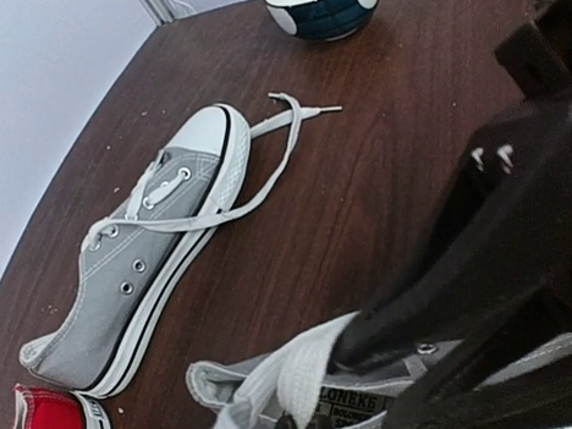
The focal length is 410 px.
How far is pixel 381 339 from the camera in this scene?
0.259ft

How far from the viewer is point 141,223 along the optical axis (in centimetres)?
26.2

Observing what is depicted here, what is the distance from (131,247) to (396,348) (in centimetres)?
22.5

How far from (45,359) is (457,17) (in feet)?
1.441

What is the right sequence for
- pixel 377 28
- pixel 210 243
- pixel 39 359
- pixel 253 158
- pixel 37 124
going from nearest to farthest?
pixel 39 359
pixel 210 243
pixel 253 158
pixel 377 28
pixel 37 124

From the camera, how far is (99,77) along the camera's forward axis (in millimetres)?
564

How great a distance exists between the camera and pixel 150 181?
0.285 meters

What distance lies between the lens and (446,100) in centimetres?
28.9

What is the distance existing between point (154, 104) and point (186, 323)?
293mm

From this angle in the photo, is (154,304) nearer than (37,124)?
Yes

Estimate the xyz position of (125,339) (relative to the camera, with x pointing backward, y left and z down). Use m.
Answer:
(-0.260, 0.111, 0.085)

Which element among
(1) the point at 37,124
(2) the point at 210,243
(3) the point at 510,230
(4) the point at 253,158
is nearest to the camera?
(3) the point at 510,230

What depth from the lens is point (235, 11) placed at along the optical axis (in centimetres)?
52.3

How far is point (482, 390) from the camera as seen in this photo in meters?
0.086

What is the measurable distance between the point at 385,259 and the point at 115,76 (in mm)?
536

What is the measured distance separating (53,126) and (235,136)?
0.352 meters

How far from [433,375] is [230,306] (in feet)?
0.613

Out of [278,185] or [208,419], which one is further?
[278,185]

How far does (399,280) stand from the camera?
9.8cm

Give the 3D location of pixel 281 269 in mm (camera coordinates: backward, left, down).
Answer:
(-270, 3, 36)

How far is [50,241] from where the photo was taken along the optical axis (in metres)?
0.411

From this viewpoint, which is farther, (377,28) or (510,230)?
(377,28)

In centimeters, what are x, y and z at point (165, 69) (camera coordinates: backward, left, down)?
(-50.8, 16.1, -19.3)
